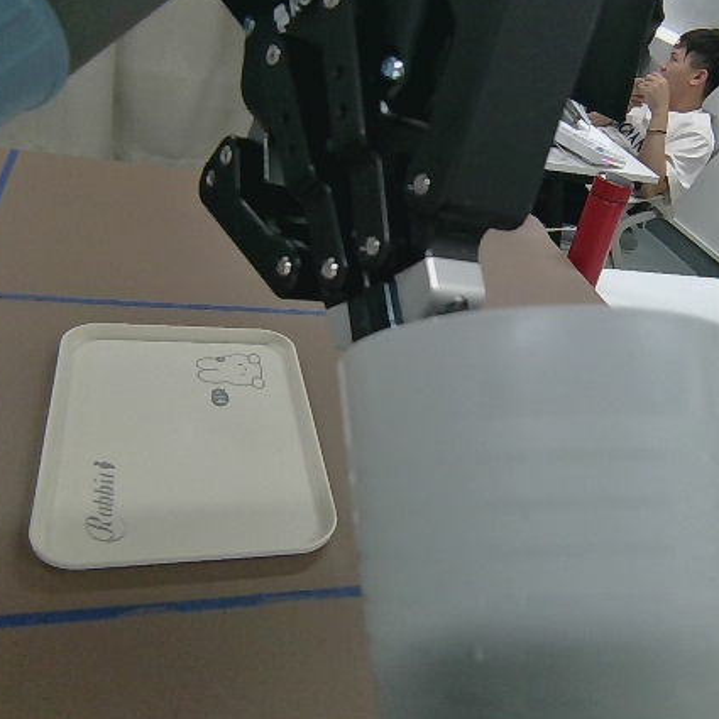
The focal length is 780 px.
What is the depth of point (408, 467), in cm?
13.4
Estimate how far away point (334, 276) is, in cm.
19.0
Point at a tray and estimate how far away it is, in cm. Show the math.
Location: (181, 455)
Edge pixels: (43, 449), (313, 430)
Size in pixels = √((313 - 43)² + (449 - 430)²) = 271 px
Physical size ≈ 22.3 cm
Distance = focal length · physical size / size in pixels = 780 · 22.3 / 271 = 64.2 cm
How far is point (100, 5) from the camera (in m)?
0.280
